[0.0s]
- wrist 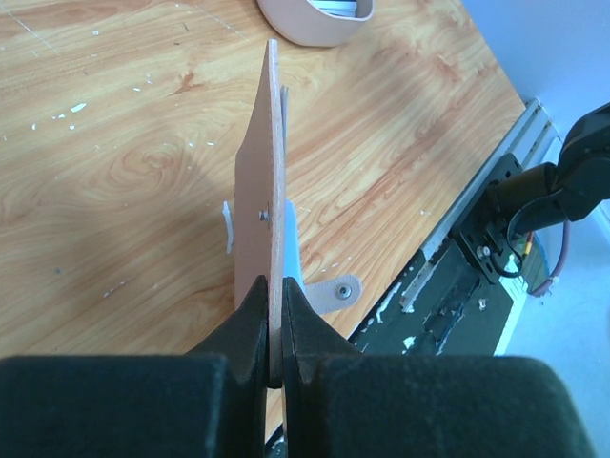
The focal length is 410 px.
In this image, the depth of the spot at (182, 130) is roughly 255 mm.
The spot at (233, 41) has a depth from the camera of 305 mm.
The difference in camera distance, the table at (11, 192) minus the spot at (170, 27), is -86 mm.
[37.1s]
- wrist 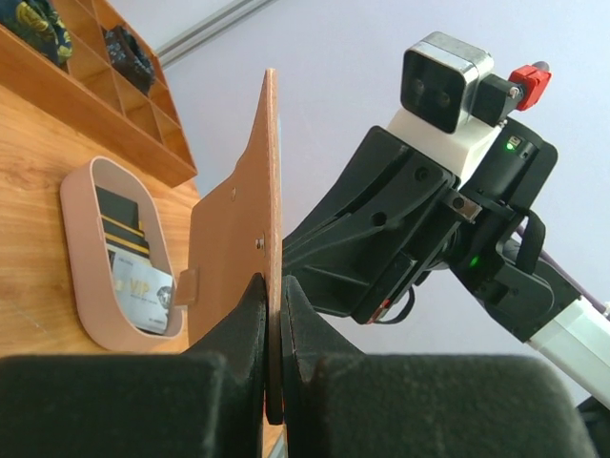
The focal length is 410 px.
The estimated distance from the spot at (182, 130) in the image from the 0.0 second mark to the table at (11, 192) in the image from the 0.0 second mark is 103 mm.
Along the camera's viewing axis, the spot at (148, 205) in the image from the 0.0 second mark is 226 mm out.
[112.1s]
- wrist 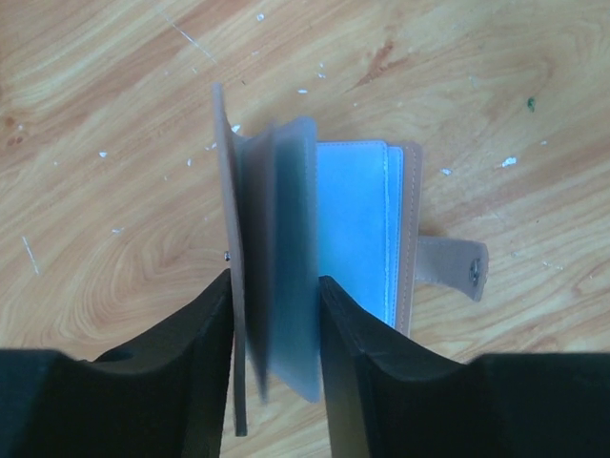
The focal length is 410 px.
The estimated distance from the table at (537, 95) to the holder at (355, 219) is 92 mm.
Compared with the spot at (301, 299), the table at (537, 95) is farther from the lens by 34 mm.
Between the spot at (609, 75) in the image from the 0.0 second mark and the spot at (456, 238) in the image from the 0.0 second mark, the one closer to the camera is the spot at (456, 238) in the image from the 0.0 second mark.
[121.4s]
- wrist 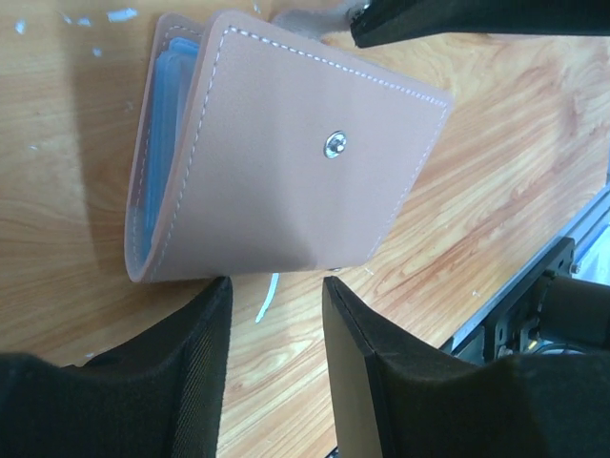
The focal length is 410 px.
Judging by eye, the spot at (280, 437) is 188 mm from the camera.
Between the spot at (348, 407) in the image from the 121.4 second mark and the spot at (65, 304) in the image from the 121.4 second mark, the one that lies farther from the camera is the spot at (65, 304) in the image from the 121.4 second mark.
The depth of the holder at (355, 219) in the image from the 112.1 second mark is 186 mm.
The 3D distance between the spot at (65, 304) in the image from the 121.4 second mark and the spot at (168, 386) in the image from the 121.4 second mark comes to 70 mm.
